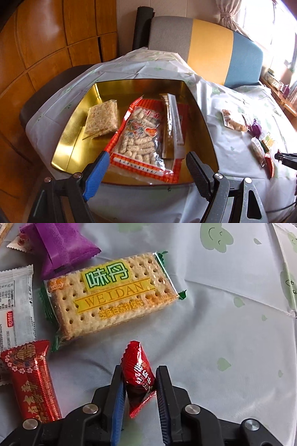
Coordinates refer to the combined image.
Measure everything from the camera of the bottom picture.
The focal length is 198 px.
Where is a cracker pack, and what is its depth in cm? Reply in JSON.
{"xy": [109, 293], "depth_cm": 13.7}
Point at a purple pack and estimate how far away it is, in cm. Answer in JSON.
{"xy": [62, 242], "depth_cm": 14.1}
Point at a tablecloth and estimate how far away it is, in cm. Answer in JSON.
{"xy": [241, 302], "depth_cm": 17.6}
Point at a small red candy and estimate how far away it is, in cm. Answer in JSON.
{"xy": [137, 373], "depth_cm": 10.7}
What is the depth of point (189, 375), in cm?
14.1
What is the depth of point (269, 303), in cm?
18.2
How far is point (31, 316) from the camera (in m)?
0.13
